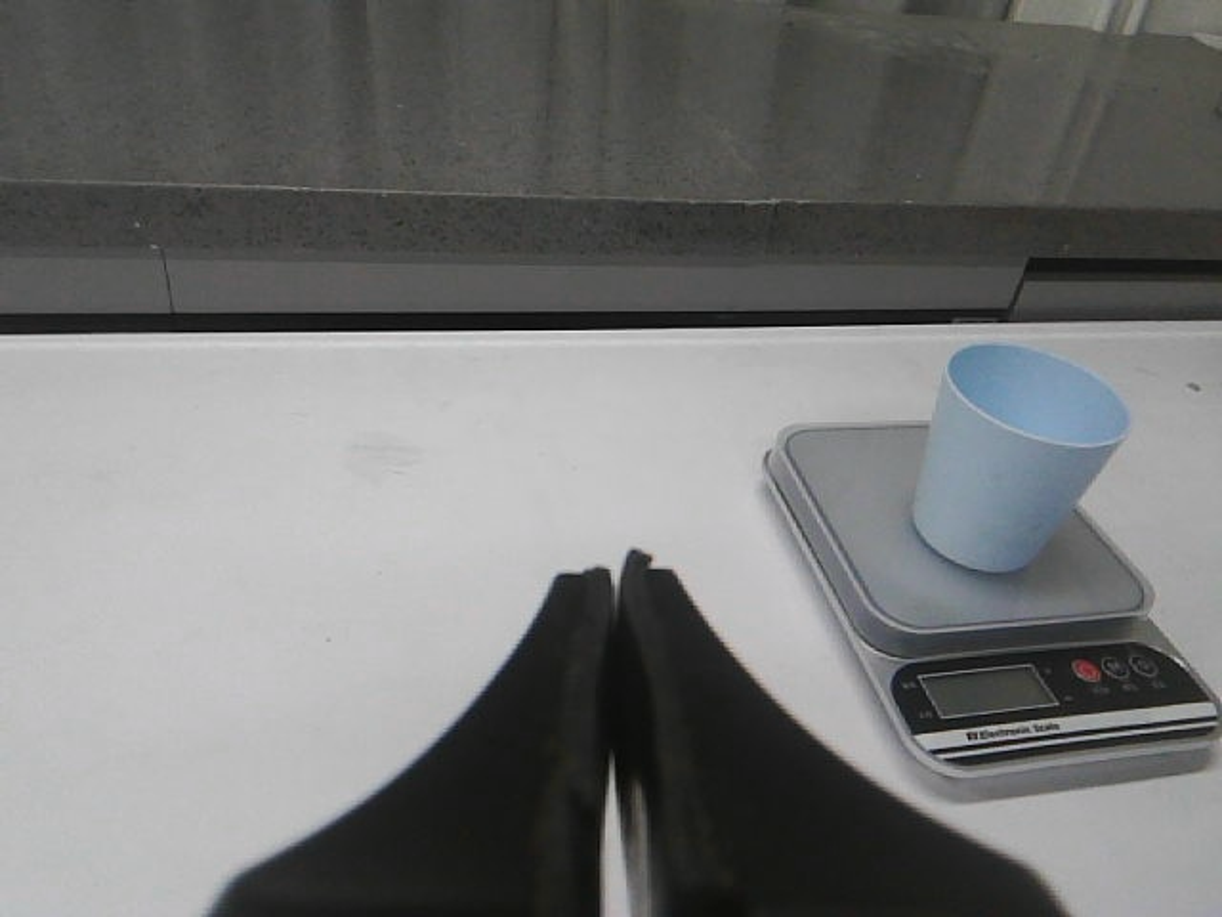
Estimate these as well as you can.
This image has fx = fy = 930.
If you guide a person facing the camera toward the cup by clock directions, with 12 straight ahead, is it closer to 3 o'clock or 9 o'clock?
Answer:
9 o'clock
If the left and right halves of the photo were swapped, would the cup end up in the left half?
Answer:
yes
